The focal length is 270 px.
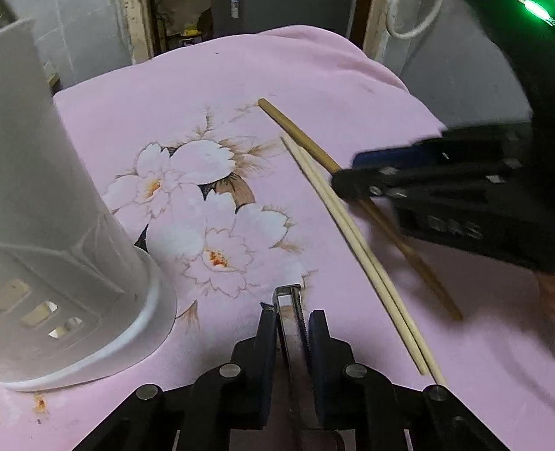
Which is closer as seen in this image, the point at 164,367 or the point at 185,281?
the point at 164,367

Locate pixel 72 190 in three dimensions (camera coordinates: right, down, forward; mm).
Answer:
(-55, -11, 57)

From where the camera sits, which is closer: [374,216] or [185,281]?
[185,281]

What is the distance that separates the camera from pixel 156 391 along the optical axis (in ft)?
0.209

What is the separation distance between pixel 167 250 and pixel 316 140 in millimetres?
136

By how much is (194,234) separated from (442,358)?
150 millimetres

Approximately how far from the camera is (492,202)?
6.7 centimetres

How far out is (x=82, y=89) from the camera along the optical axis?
277 mm

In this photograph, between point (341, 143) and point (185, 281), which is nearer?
point (185, 281)

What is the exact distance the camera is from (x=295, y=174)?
0.592 ft

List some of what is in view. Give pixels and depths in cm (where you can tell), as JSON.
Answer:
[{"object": "metal utensil", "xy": [289, 305], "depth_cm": 12.5}, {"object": "pink floral cloth", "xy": [242, 107], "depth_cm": 22.9}, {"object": "white slotted utensil holder", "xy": [23, 217]}, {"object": "darker brown chopstick", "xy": [296, 129], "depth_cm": 20.5}, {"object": "white cable", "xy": [414, 6]}]

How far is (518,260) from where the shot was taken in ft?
0.199

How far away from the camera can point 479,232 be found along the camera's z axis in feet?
0.225

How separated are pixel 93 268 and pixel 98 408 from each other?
0.084 meters

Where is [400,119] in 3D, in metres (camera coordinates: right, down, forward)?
(0.116, -0.104, 0.227)

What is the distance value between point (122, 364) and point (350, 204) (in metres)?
0.156

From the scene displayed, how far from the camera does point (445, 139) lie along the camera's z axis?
0.135m

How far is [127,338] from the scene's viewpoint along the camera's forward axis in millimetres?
92
